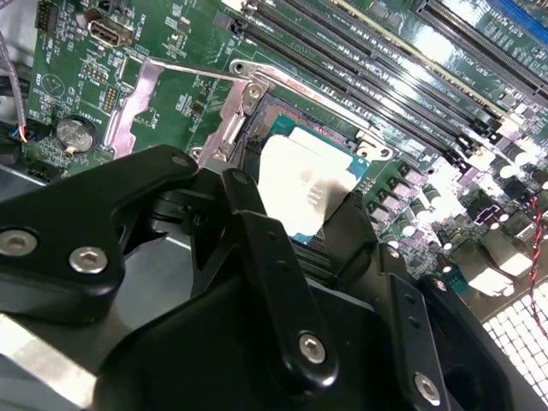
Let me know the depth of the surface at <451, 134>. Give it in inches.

About 7.3in from the camera.

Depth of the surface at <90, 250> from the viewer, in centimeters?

Somewhere near 6.6cm.

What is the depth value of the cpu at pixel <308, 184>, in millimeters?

I'd say 154mm.

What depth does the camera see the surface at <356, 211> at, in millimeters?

142mm, roughly.

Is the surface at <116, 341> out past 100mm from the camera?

No.

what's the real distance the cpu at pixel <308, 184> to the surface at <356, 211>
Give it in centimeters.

approx 2.5cm

